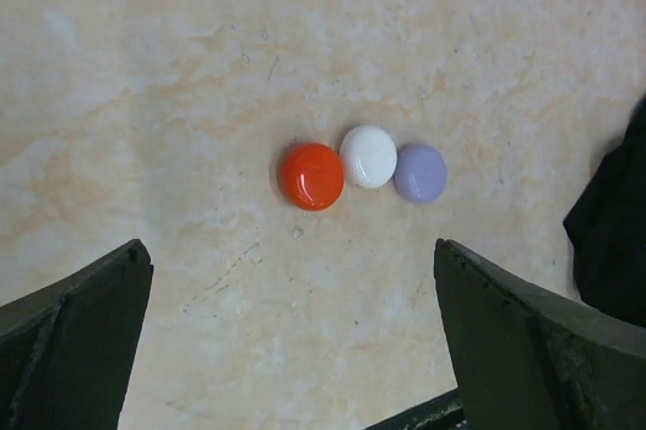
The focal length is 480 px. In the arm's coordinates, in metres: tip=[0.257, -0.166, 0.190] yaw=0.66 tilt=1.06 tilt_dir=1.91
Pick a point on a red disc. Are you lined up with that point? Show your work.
Red disc: at (310, 170)
Where the gripper would land if it went straight down: (164, 246)
Offset right in the image: about 0.094 m
Offset up in the image: about 0.051 m
Image right, in the arm's axes = (cos(yaw), sin(yaw)) = (cos(0.66), sin(0.66)) = (0.790, 0.613)
Image up, in the arm's axes = (-sin(yaw), cos(yaw)) = (-0.613, 0.790)
Move = offset right * image right + offset up * image up = 0.094 * (0.790, 0.613) + 0.051 * (-0.613, 0.790) = (0.043, 0.098) m
Target = tip + move = (0.257, -0.166) + (0.043, 0.098) = (0.300, -0.068) m
Distance to move = sqrt(0.043^2 + 0.098^2) = 0.107 m
Lined up (within 0.02 m)? 0.107 >= 0.02, so no
